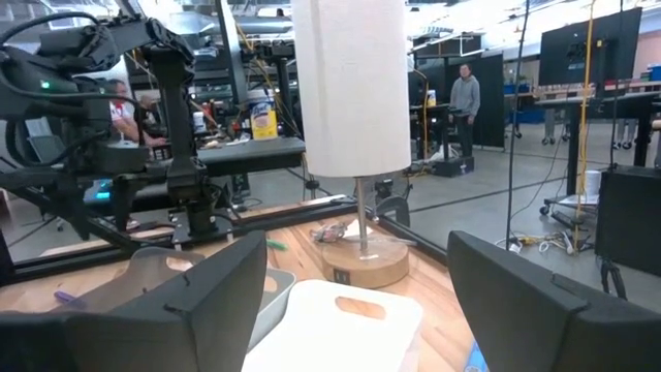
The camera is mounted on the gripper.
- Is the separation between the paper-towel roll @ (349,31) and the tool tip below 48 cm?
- Yes
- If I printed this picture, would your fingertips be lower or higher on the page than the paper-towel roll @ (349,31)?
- Lower
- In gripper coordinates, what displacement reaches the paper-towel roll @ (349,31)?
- 1.5 cm to the right, then 9.1 cm up, then 33.1 cm forward
